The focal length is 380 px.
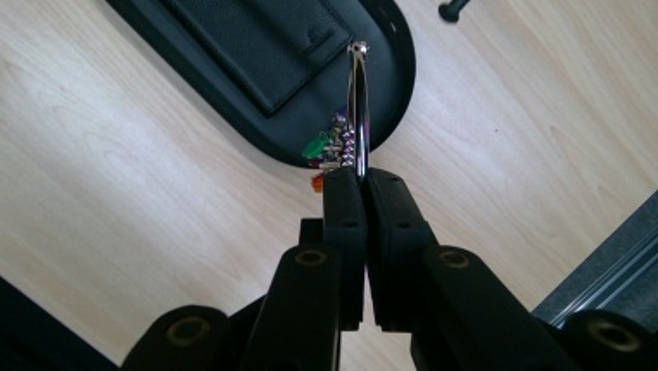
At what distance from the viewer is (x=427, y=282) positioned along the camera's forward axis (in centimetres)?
7.0

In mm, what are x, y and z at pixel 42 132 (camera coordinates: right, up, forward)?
(-231, 43, 300)

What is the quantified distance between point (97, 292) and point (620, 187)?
488 mm

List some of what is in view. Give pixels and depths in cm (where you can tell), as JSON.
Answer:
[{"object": "smooth black oval tray", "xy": [392, 75], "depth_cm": 31.3}, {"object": "thin round ring", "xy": [358, 109]}]

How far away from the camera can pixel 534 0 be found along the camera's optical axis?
0.320 metres

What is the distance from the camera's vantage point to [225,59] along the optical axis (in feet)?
0.940

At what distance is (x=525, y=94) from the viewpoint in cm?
33.2

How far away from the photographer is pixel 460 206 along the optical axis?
13.45 inches

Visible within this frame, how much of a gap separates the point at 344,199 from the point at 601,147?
0.359m

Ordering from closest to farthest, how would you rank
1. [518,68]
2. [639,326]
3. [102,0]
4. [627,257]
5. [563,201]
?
1. [639,326]
2. [102,0]
3. [518,68]
4. [563,201]
5. [627,257]

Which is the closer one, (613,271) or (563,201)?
(563,201)

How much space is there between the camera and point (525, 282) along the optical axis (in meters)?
0.359

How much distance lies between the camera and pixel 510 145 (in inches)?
13.30

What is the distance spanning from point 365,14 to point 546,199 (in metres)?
0.235

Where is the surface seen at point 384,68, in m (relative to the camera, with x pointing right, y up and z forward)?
(0.046, 0.098, 0.313)

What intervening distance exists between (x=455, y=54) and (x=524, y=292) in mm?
234

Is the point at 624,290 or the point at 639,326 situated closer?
the point at 639,326

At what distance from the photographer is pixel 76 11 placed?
0.949ft
